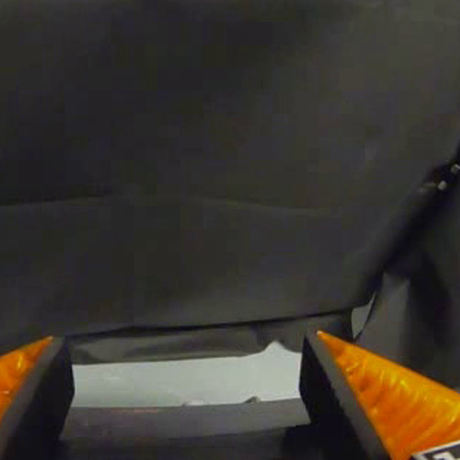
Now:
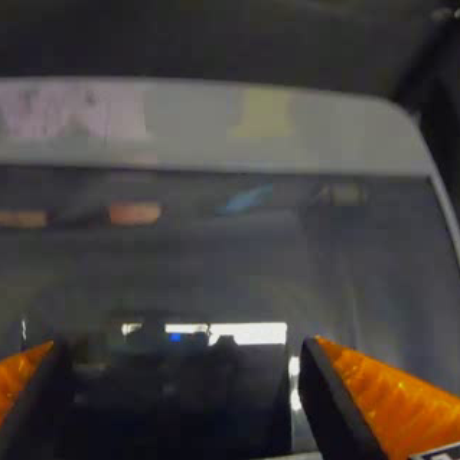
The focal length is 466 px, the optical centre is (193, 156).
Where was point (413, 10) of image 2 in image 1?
[399, 190]
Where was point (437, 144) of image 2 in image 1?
[426, 309]
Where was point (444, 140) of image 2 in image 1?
[433, 306]
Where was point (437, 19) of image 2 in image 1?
[422, 193]
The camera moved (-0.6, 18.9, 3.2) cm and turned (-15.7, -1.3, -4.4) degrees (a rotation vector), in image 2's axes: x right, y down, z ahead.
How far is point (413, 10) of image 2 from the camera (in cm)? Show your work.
Match in image 1: (399, 190)
Lens distortion: too large to triangulate
Depth ≈ 73.6 cm
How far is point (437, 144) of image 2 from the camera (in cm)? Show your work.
Match in image 1: (426, 309)
Lens distortion: too large to triangulate
Depth ≈ 86.1 cm
